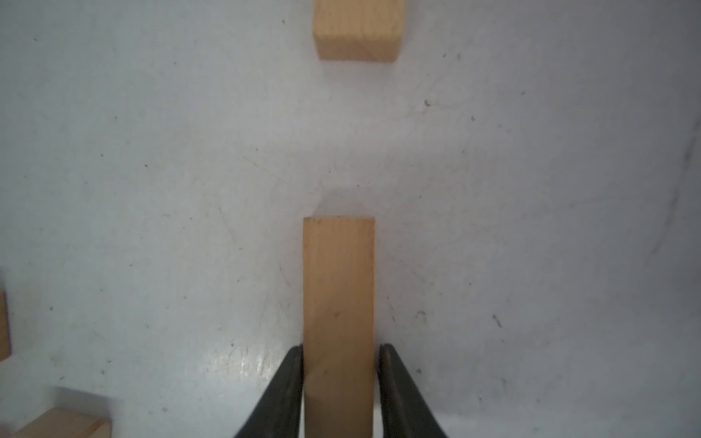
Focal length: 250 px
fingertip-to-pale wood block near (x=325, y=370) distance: 0.6 inches
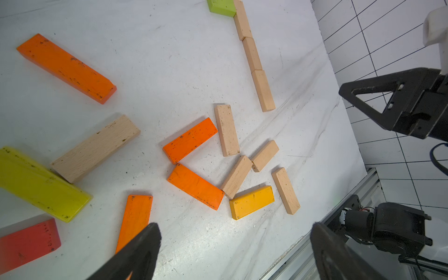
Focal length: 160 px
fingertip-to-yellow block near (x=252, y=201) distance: 7.8 inches
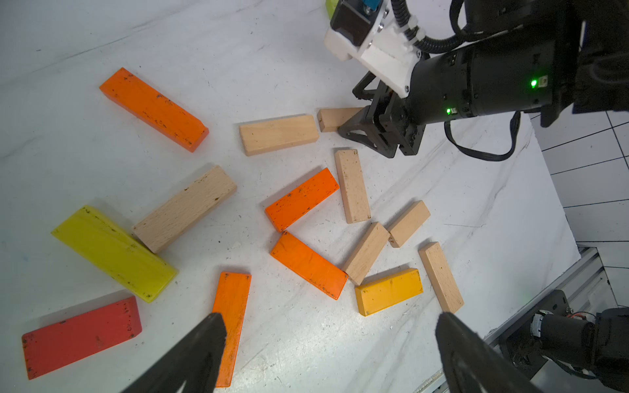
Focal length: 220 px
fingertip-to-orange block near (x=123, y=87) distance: 10.3 inches
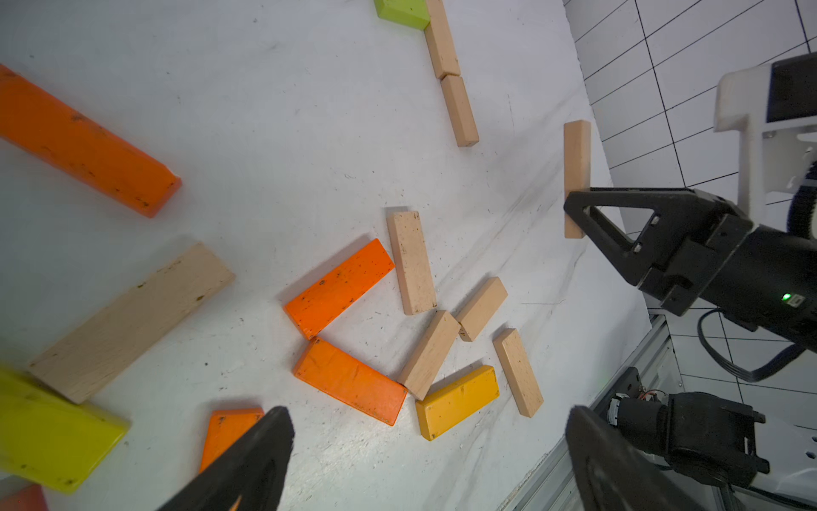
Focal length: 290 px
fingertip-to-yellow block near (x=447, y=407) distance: 7.3 inches
